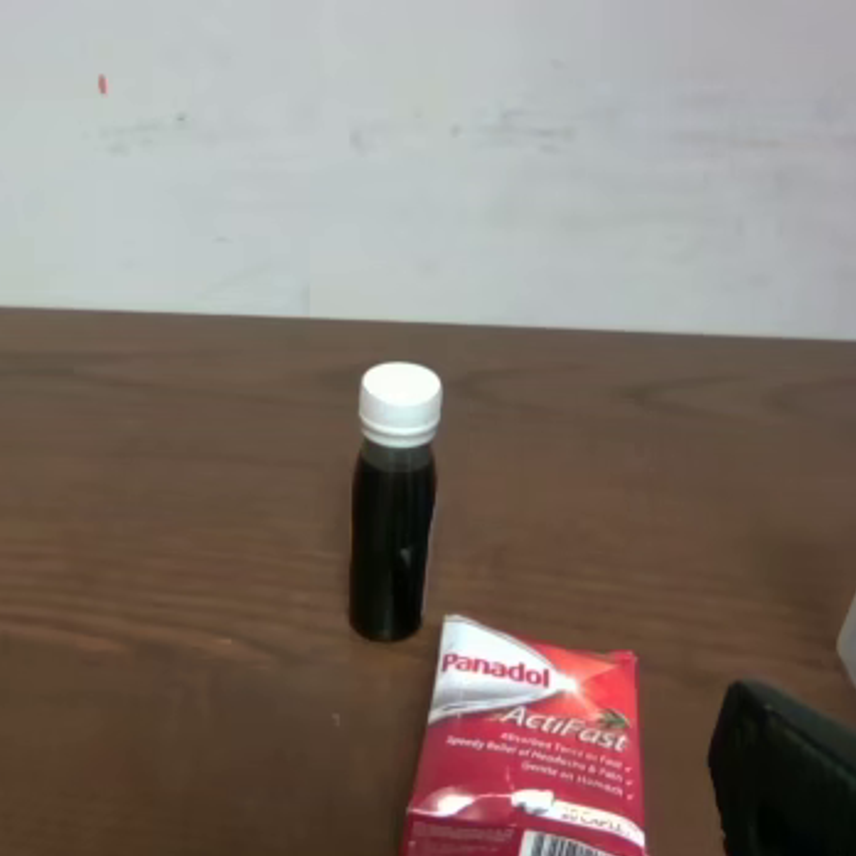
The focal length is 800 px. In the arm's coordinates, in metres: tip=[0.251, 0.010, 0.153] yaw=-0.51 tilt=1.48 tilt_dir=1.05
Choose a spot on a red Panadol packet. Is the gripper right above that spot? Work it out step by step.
Red Panadol packet: pixel (525, 803)
Where the gripper would land: below the image
Gap right in the image ~ 0.066 m
Gap up in the image ~ 0.081 m
Image right, in the arm's axes = (cos(yaw), sin(yaw)) = (cos(-0.51), sin(-0.51)) = (0.873, -0.488)
Image up, in the arm's axes = (-sin(yaw), cos(yaw)) = (0.488, 0.873)
Move = gap right * image right + gap up * image up = 0.066 * (0.873, -0.488) + 0.081 * (0.488, 0.873) = (0.097, 0.039) m
Goal = tip + move = (0.251, 0.010) + (0.097, 0.039) = (0.348, 0.049) m
Distance to move = sqrt(0.097**2 + 0.039**2) = 0.105 m
Lined up (within 0.02 m)? 0.105 >= 0.02, so no
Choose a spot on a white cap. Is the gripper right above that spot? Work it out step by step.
White cap: pixel (399, 389)
Where the gripper would land: below the image
Gap right in the image ~ 0.033 m
Gap up in the image ~ 0.191 m
Image right, in the arm's axes = (cos(yaw), sin(yaw)) = (cos(-0.51), sin(-0.51)) = (0.873, -0.488)
Image up, in the arm's axes = (-sin(yaw), cos(yaw)) = (0.488, 0.873)
Move = gap right * image right + gap up * image up = 0.033 * (0.873, -0.488) + 0.191 * (0.488, 0.873) = (0.122, 0.151) m
Goal = tip + move = (0.251, 0.010) + (0.122, 0.151) = (0.373, 0.161) m
Distance to move = sqrt(0.122**2 + 0.151**2) = 0.194 m
Lined up (within 0.02 m)? 0.194 >= 0.02, so no
